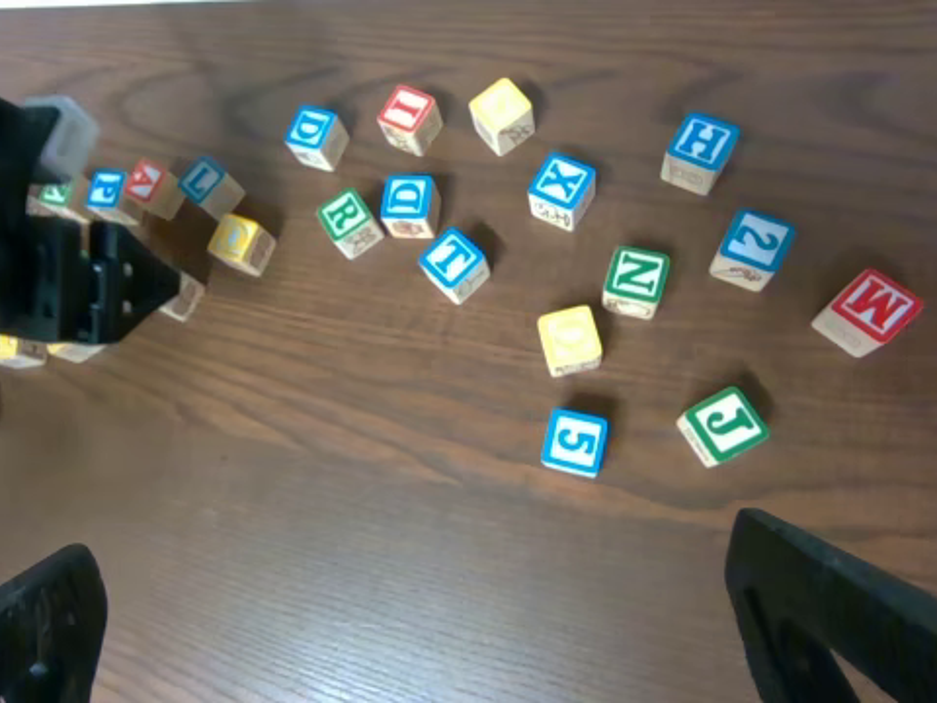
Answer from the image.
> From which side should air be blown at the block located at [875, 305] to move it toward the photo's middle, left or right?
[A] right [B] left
A
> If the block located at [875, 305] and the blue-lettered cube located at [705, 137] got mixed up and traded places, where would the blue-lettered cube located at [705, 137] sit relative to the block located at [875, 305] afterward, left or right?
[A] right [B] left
A
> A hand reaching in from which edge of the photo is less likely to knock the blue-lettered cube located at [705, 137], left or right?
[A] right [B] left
B
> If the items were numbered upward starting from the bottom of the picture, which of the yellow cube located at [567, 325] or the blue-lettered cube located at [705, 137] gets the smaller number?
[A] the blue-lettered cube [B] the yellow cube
B
